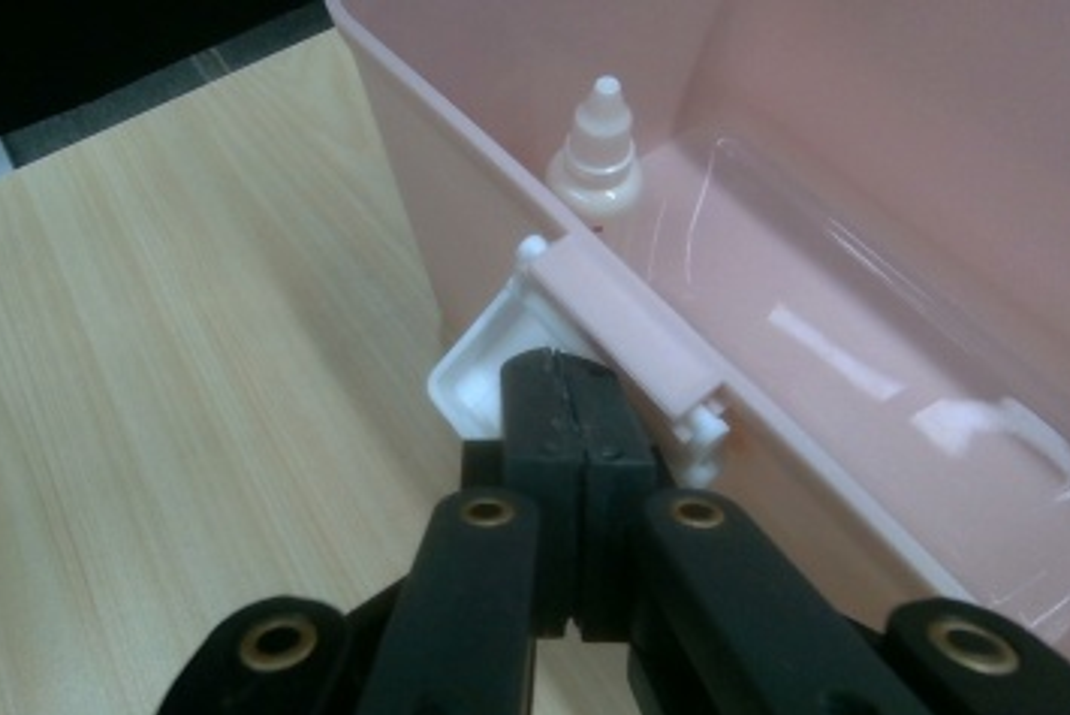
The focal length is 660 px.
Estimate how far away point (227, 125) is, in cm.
29.8
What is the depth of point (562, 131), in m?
0.228
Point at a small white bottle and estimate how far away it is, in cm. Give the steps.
Pixel: (595, 170)
Edges: (564, 147), (639, 170)
Size in the image = √((639 − 564)² + (170 − 147)²) = 78 px
Real size ≈ 2.3 cm
Distance from the camera = focal length × real size ÷ size in the image = 660 × 2.3 ÷ 78 = 19.5 cm
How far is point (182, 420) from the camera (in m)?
0.230
